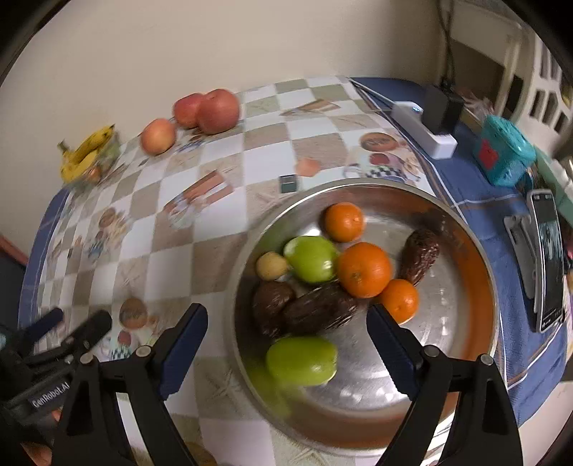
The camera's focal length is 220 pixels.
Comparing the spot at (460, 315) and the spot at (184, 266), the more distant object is the spot at (184, 266).
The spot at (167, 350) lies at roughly seven centimetres from the camera.
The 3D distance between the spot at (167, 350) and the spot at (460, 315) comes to twenty-two centimetres.
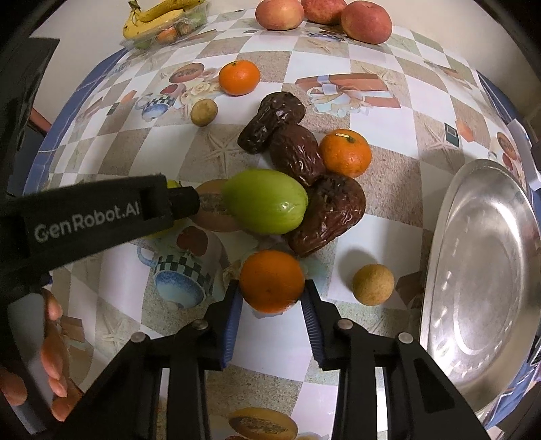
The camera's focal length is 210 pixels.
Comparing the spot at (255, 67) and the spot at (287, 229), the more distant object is the spot at (255, 67).
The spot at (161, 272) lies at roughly fourteen centimetres from the camera.
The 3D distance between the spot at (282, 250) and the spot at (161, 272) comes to nine centimetres.
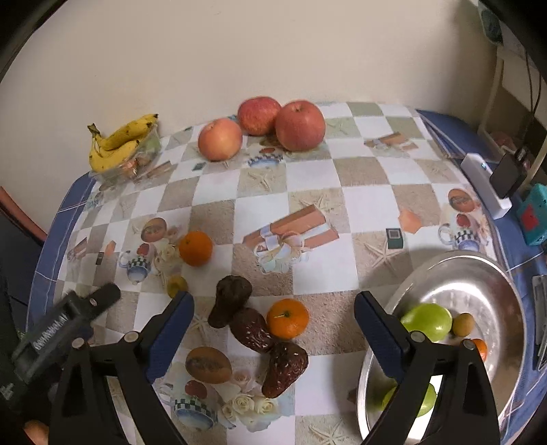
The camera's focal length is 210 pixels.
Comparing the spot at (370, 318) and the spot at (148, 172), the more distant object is the spot at (148, 172).
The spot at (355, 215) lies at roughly twenty-two centimetres from the camera.
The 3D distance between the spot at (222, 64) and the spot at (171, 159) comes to twenty-two centimetres.
